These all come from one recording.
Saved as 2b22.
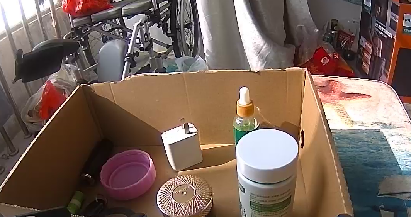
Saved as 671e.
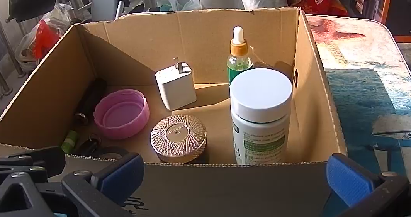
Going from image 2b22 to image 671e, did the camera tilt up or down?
Down
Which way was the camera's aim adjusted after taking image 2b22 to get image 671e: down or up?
Down
